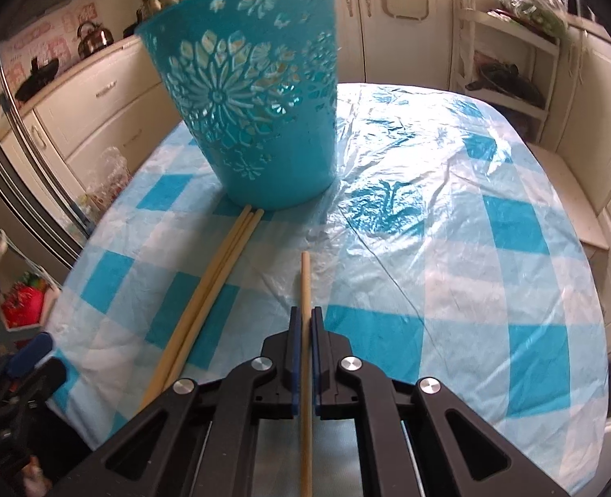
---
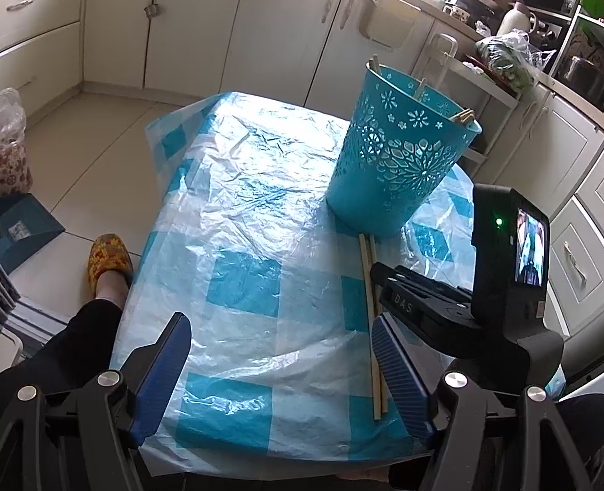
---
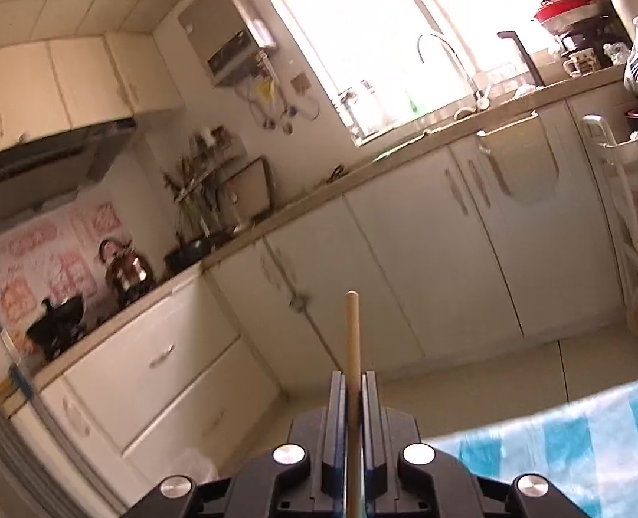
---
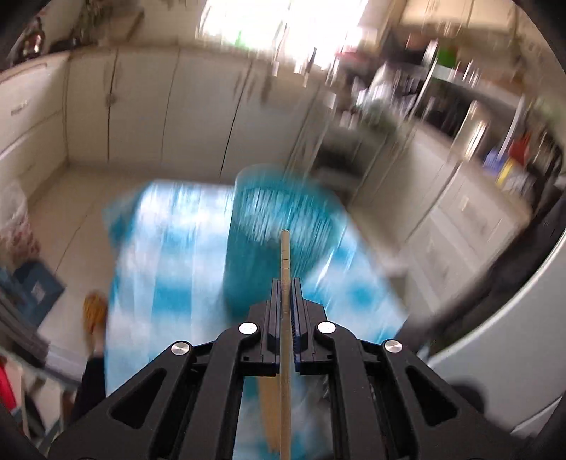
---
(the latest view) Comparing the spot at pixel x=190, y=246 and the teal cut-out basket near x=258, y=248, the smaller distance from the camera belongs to the teal cut-out basket near x=258, y=248.
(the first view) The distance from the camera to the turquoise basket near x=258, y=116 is 121 mm.
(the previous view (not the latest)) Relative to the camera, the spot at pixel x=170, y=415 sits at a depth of 1170 mm.
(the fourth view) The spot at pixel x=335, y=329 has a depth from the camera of 74 mm.
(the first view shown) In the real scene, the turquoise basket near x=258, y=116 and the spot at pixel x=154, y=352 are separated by 154 mm, point to point.
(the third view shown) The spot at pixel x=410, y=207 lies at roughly 1060 mm from the camera.
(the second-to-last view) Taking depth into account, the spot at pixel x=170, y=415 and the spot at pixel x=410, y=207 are 1102 mm apart.
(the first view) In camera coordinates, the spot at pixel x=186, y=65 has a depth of 90 mm.
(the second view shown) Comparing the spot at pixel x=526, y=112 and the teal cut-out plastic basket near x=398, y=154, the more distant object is the spot at pixel x=526, y=112.
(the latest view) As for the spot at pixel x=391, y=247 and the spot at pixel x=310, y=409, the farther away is the spot at pixel x=391, y=247.
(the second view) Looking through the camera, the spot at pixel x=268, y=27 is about 955 mm away.
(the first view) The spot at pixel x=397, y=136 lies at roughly 228 mm from the camera.
